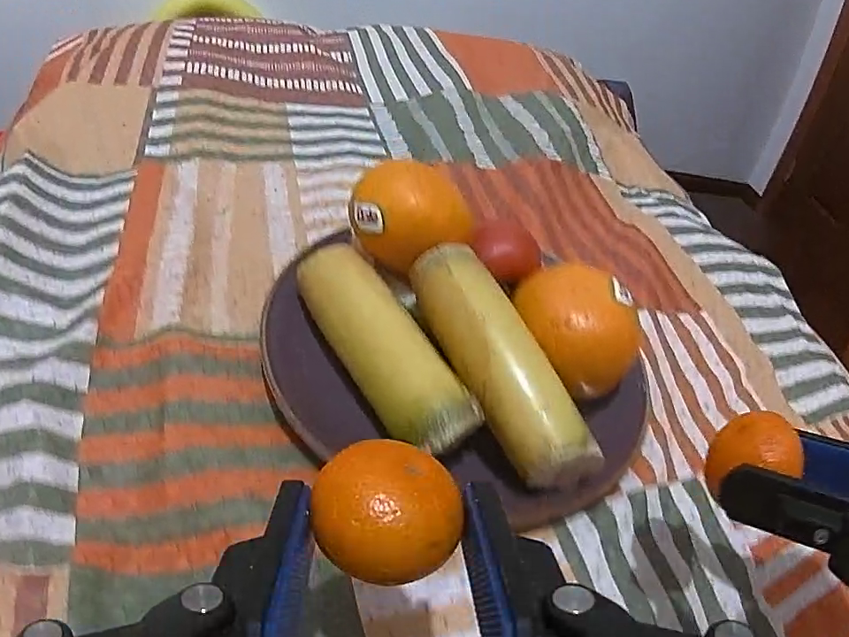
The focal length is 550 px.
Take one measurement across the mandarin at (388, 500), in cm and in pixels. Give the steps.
Physical span ≈ 3.1 cm
Edges: (388, 440), (388, 587)
Span in pixels = 587 - 440 = 147 px
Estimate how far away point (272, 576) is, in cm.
8.4
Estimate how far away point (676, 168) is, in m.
1.779
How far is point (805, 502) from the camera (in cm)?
11.9
